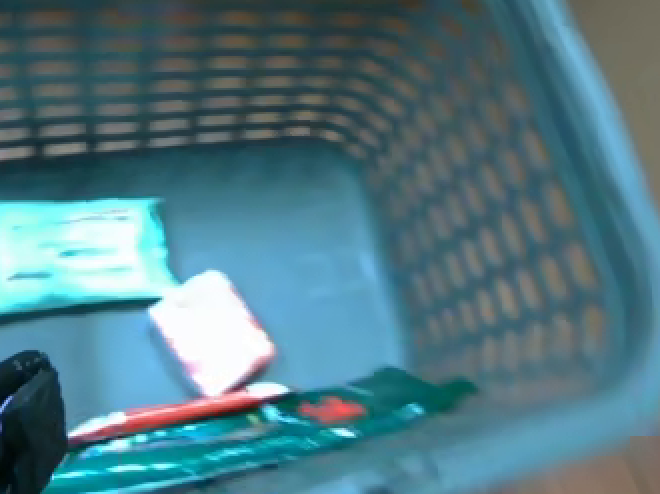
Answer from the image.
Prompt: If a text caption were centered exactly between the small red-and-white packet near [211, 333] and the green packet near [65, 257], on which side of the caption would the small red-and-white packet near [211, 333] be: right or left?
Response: right

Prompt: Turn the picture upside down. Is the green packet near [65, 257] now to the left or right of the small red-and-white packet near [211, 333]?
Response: right

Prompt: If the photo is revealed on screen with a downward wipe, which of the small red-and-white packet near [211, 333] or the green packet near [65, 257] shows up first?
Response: the green packet

